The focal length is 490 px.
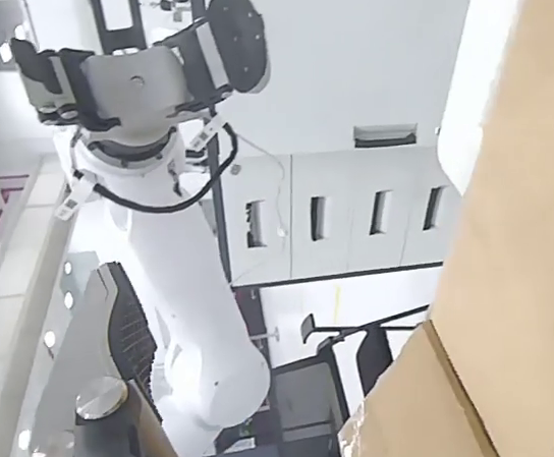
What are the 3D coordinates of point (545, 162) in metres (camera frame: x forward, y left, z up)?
(0.157, -0.091, 0.021)

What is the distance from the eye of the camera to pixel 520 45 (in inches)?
6.42

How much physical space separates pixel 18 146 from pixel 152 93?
6.227 m

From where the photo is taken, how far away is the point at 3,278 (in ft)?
17.591

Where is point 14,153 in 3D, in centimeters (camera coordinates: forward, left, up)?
(586.8, 288.3, 78.8)

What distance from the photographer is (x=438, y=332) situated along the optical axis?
25.5 cm

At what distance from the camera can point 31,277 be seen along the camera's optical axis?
533.0cm

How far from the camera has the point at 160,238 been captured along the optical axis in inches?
18.60

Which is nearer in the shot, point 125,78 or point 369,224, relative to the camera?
point 125,78

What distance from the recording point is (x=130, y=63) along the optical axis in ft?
1.013

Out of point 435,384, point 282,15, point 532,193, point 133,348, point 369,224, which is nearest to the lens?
point 133,348

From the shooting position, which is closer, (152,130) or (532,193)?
(532,193)

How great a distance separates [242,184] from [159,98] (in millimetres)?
606

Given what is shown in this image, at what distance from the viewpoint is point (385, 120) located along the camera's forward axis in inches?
35.08

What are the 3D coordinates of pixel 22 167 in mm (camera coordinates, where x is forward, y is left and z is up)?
(5942, 2828, 637)

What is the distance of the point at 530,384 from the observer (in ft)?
0.576

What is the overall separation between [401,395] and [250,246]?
760mm

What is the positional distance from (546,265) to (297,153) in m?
0.751

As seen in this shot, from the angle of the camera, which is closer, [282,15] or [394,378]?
[394,378]

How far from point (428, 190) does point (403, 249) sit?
0.161m

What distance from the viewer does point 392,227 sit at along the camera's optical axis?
3.449 ft

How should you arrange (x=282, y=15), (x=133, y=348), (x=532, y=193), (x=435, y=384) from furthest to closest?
(x=282, y=15) → (x=435, y=384) → (x=532, y=193) → (x=133, y=348)

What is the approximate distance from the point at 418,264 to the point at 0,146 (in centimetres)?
581.2
